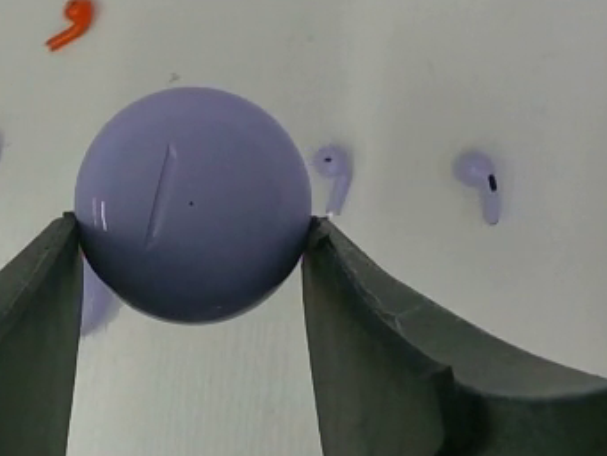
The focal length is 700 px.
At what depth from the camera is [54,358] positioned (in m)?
0.107

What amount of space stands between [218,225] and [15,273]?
42 millimetres

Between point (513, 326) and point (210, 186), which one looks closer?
point (210, 186)

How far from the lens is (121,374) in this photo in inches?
13.17

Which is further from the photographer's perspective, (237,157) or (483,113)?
(483,113)

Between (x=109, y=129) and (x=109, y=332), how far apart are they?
21.7 cm

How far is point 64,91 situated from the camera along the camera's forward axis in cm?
33.7

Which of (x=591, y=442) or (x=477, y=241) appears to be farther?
(x=477, y=241)

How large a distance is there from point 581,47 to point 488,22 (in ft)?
0.145

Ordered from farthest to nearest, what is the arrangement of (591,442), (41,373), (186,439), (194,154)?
(186,439)
(194,154)
(41,373)
(591,442)

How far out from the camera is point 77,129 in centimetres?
33.7

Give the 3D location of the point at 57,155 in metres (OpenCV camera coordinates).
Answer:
(-0.124, -0.036, 0.336)

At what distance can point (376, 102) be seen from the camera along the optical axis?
0.340m

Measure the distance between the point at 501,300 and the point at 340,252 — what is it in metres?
0.232

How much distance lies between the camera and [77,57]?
338 millimetres

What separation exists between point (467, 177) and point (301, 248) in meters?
0.210

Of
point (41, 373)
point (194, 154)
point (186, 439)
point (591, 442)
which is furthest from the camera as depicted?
point (186, 439)

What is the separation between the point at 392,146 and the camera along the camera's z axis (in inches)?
13.38

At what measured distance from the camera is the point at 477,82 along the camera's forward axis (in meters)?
0.342

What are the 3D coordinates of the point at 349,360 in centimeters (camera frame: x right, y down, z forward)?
(0.6, 1.9, 10.5)

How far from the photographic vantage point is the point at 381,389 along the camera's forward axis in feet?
0.290

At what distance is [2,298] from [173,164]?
0.157ft

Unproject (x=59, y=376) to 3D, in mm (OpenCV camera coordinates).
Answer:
(-40, 24, 112)
